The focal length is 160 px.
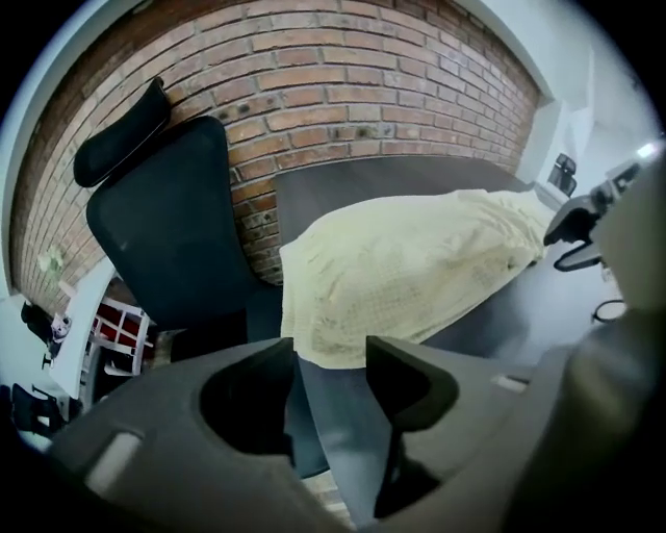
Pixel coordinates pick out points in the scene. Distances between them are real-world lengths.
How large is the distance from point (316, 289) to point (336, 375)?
0.089 meters

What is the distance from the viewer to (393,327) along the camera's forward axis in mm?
148

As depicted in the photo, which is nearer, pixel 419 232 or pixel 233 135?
pixel 419 232

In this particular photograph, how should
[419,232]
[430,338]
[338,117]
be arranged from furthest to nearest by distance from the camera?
[338,117] → [419,232] → [430,338]

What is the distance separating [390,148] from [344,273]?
561 millimetres

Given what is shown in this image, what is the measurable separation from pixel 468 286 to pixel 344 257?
0.539 ft

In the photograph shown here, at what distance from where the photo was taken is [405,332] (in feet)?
0.473

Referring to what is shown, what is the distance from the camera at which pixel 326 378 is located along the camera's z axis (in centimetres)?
12.6

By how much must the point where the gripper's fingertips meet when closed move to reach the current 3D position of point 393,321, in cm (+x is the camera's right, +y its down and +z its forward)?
(5.4, 0.6, 4.0)

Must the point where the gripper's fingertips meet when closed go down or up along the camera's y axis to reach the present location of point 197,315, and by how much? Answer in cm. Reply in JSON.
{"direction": "down", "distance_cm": 10.3}

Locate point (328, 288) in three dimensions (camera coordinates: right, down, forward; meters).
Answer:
(-0.005, 0.029, 0.172)

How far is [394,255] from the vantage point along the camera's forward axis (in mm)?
193

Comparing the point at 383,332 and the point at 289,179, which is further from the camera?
the point at 289,179

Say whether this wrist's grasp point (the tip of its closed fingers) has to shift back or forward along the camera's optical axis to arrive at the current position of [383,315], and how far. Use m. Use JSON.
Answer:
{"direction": "forward", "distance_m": 0.044}

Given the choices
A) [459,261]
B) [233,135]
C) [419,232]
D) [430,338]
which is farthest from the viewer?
[233,135]

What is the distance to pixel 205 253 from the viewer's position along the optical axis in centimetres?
33.0

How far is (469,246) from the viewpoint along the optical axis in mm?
200

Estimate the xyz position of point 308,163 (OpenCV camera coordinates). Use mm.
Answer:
(-79, -317, 454)

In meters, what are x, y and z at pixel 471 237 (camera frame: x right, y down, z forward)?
(0.230, -0.042, 0.211)

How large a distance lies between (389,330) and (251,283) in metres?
0.379

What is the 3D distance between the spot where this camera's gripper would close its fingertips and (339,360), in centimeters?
4.5

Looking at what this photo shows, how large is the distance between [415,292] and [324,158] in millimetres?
487

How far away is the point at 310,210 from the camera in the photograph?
0.958ft

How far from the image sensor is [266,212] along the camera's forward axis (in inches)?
20.98

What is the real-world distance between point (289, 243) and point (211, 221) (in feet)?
0.785

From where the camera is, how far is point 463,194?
0.306m

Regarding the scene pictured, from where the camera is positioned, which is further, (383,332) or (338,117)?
(338,117)
